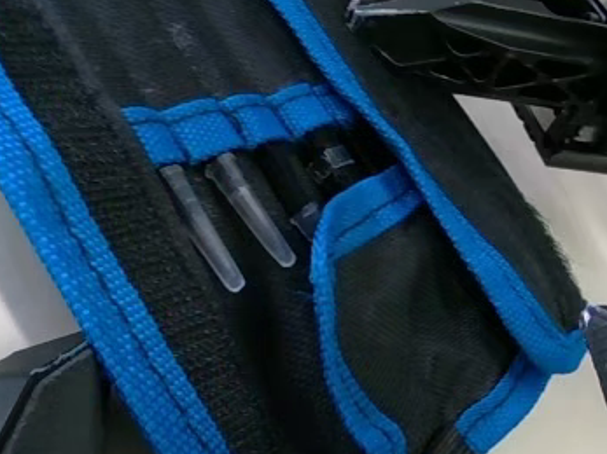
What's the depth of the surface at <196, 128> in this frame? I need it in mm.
~134 millimetres.
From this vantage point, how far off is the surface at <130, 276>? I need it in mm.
~104 millimetres.
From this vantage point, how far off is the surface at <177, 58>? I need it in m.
~0.144 metres.
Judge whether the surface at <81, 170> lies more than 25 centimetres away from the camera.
No.
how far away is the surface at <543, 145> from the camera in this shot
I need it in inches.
~8.8 inches.
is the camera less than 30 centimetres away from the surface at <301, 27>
Yes.
